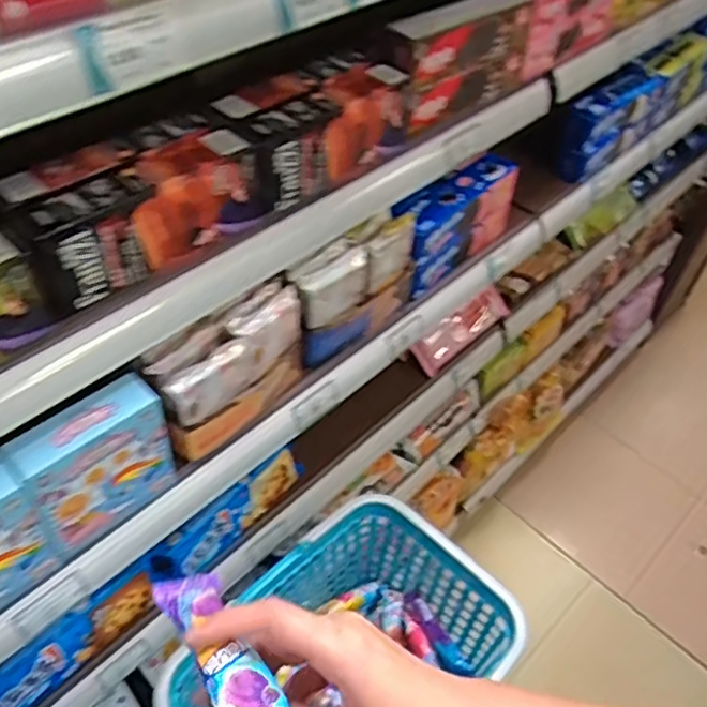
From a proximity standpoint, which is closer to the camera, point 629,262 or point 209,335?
point 209,335

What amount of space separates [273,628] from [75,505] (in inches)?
12.42

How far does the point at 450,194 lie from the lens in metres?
0.86

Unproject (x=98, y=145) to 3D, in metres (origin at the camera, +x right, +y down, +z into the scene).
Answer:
(-0.210, -0.171, 0.574)

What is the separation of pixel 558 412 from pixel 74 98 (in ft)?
4.53

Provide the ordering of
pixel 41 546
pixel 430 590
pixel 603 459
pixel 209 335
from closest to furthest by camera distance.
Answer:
pixel 41 546 → pixel 209 335 → pixel 430 590 → pixel 603 459

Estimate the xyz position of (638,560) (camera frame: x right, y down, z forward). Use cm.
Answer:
(69.5, 50.5, 170.3)

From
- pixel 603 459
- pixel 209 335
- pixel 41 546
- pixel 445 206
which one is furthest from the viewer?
pixel 603 459

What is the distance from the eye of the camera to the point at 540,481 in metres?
1.75

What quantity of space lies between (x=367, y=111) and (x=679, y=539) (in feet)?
4.55

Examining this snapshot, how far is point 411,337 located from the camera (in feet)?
2.88

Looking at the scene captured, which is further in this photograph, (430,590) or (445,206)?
(430,590)

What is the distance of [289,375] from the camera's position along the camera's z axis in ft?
2.47

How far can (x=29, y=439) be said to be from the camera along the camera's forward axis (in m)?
0.55

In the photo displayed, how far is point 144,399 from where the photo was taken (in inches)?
23.04

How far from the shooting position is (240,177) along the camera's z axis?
598 mm

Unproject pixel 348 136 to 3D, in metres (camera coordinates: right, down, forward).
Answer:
(-0.005, -0.208, 0.669)

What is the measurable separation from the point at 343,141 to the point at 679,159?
1.30 meters

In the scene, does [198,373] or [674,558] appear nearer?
[198,373]

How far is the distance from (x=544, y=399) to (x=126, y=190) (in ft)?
3.96

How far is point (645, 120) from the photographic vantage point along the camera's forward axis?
1.12 meters

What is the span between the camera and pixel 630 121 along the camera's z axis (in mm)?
1098

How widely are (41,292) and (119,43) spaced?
0.614 feet
